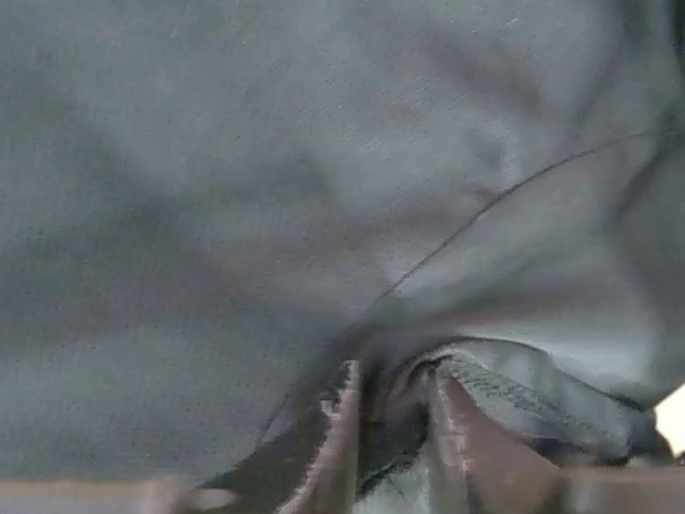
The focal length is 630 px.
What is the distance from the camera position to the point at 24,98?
0.129 m

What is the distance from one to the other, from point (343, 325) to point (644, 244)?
0.093 metres

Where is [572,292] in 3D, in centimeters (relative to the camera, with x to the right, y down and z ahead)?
(6.5, 1.0, 17.1)

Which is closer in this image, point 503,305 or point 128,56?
point 128,56

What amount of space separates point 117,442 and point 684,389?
0.191m

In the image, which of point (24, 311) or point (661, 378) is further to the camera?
point (661, 378)

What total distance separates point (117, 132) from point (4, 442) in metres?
0.077

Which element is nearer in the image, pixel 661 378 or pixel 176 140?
pixel 176 140

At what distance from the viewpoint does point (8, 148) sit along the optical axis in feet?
0.429

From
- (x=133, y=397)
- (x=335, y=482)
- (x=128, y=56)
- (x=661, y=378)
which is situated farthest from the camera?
(x=661, y=378)

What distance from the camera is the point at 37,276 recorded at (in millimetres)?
140

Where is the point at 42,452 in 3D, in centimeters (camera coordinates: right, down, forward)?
(-7.0, 4.6, 15.3)

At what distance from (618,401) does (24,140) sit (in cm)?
17.9

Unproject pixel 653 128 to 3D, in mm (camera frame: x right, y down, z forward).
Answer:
(86, -36, 168)

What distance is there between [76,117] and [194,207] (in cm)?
2.9

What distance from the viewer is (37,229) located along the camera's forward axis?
13.7 centimetres

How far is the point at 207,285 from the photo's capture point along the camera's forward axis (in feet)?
0.489

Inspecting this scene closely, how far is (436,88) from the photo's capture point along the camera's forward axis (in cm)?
14.9

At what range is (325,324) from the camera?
157 mm

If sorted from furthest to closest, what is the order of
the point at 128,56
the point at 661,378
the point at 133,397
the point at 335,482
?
the point at 661,378 > the point at 133,397 > the point at 128,56 > the point at 335,482

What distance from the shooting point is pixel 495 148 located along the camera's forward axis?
15.6 cm

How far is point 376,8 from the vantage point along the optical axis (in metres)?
0.142
